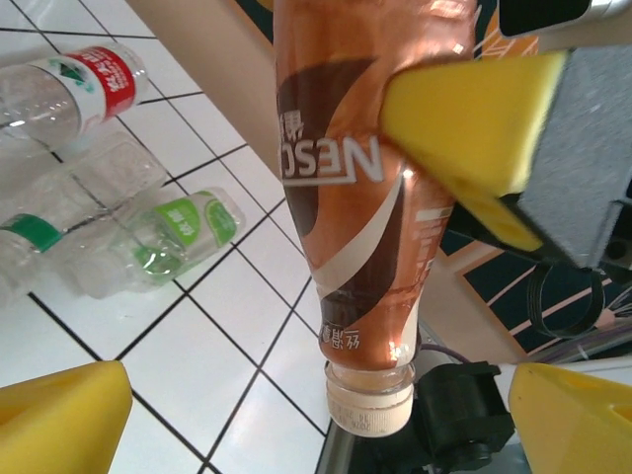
Prompt: To centre the bottle at (55, 98) by trimming the frame, which side should I trim, right or left?
Response: right

Prompt: Were the bottle at (55, 98) exchanged with an item placed at the very middle of the picture, in which direction, right or left, would the item be carried?
Response: left

